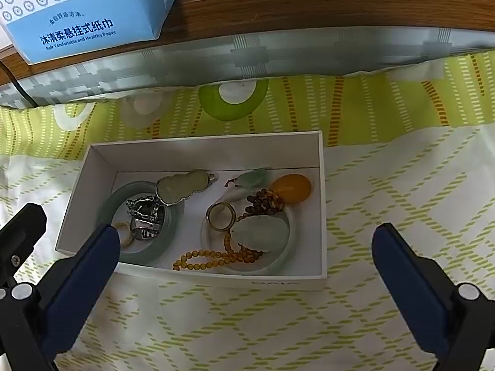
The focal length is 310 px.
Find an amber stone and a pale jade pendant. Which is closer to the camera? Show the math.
Amber stone: pixel (291, 187), depth ≈ 20.9 cm
Pale jade pendant: pixel (183, 187), depth ≈ 23.5 cm
Compare the depths: 20.9 < 23.5
Closer: amber stone
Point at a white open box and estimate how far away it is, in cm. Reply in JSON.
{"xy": [308, 231], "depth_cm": 20.1}
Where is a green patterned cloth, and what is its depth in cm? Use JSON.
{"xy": [423, 195], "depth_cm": 19.2}
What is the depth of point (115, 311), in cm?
19.3
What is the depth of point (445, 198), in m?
0.187
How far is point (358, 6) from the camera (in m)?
0.202
